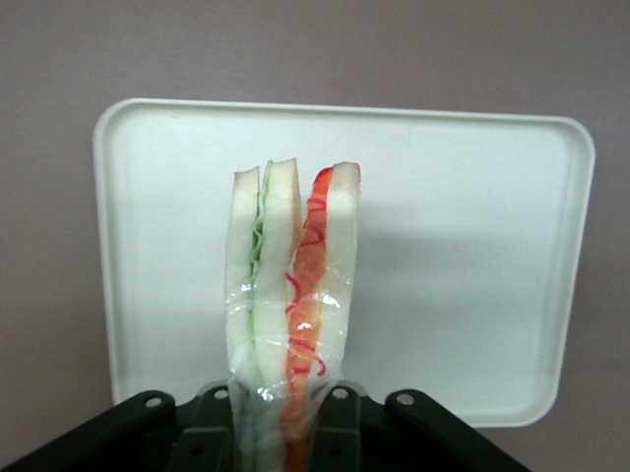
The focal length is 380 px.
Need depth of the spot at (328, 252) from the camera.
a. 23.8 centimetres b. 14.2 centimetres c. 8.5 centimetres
b
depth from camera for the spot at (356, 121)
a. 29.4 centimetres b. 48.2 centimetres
a
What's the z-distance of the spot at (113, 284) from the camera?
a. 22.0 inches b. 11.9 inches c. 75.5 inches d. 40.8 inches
b
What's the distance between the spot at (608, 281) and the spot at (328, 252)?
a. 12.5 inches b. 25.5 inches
a
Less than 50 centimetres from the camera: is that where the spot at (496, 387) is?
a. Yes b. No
a
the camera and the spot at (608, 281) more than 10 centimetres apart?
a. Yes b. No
a
